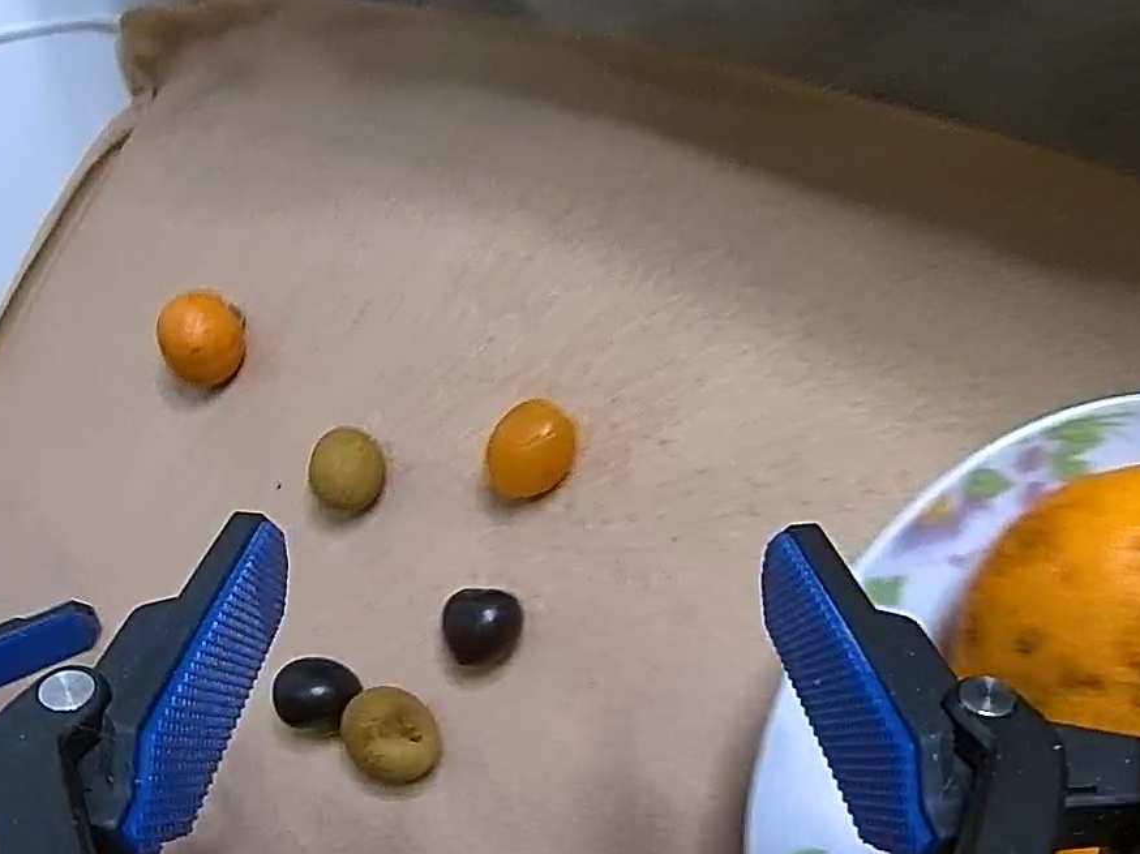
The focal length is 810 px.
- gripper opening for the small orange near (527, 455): 25 millimeters
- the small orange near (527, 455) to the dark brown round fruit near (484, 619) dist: 47 millimeters
